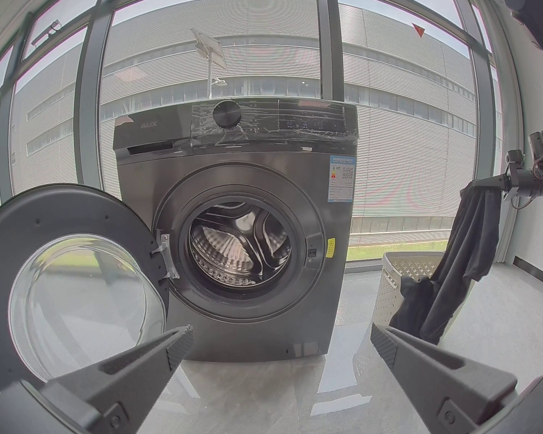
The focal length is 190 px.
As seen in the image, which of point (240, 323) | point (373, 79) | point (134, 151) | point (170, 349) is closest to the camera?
point (170, 349)

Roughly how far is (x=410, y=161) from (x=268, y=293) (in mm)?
1238

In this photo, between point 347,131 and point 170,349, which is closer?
point 170,349

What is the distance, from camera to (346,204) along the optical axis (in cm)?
44.4

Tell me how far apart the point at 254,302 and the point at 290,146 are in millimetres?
421

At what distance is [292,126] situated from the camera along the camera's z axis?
0.386 meters

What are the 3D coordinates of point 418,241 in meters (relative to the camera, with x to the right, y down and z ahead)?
(1.155, 0.172, 1.236)

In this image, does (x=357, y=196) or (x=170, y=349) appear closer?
(x=170, y=349)

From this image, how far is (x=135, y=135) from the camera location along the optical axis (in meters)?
0.368

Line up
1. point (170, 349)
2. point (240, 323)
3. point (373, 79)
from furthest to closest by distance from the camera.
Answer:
point (373, 79) > point (240, 323) > point (170, 349)

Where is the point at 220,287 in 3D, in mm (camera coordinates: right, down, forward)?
(-159, 215, 547)

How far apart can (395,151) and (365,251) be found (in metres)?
0.701

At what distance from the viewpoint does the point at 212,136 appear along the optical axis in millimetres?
382

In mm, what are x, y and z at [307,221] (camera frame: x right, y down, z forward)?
(89, 10, 459)

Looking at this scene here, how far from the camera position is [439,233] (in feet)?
4.039

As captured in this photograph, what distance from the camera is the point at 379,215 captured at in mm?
1160

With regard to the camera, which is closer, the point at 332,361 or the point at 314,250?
the point at 314,250

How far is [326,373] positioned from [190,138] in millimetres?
832

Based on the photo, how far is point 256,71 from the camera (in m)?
0.905

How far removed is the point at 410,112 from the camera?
0.973m

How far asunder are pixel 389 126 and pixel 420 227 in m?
0.784

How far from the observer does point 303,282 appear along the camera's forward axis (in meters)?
0.501

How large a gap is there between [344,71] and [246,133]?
965 mm
